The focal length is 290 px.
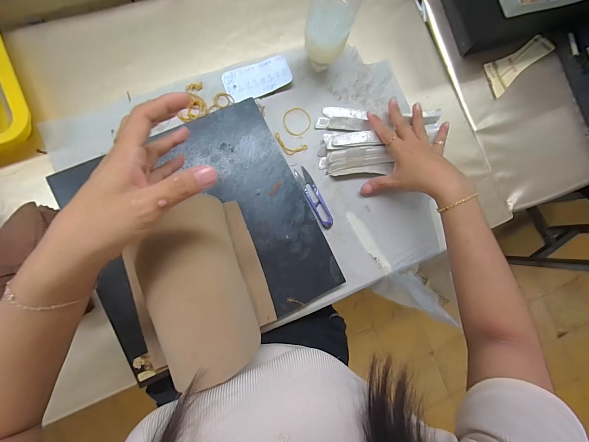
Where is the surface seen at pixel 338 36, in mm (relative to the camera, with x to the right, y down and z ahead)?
(57, -242, 376)

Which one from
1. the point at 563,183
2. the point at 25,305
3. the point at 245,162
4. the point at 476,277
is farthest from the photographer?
the point at 563,183

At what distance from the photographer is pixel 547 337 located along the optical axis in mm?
1357

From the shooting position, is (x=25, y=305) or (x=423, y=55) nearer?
(x=25, y=305)

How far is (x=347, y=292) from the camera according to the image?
439 mm

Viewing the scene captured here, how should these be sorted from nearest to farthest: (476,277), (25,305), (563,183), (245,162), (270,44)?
(25,305) → (476,277) → (245,162) → (270,44) → (563,183)

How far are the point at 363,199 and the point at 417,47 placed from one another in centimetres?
29.3

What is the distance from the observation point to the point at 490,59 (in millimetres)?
504

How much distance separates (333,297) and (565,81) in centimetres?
57.2

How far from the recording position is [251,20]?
45.5cm

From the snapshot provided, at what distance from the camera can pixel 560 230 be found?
1.225 metres

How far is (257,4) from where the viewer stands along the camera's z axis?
455mm

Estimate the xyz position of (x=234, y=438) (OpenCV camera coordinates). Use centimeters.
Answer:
(-4.4, 16.0, 21.2)

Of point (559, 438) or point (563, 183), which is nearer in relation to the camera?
point (559, 438)

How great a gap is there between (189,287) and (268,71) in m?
0.348

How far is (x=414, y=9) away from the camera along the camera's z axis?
1.640 ft

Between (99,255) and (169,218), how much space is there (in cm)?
7.2

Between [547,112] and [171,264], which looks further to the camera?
[547,112]

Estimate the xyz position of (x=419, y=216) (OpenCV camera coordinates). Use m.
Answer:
(0.196, -0.007, 0.453)

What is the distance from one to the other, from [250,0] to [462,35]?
1.185 ft

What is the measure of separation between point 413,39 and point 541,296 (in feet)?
4.786

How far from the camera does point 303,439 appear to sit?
206 mm

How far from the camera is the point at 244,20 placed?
45.5cm
